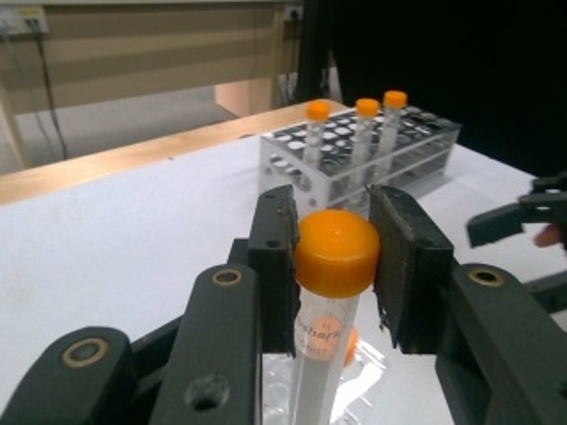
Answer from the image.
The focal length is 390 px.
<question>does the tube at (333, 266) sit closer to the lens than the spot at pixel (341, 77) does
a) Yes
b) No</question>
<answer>a) Yes</answer>
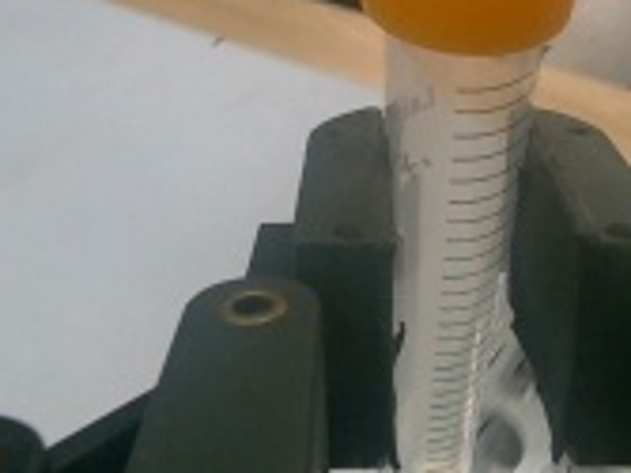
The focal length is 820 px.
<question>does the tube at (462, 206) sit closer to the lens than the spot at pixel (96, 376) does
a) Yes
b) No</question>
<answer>a) Yes</answer>
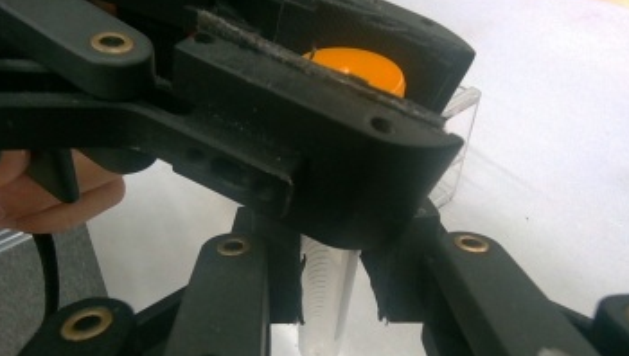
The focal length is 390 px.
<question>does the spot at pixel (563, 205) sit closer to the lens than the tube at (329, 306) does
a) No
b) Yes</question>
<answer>a) No</answer>
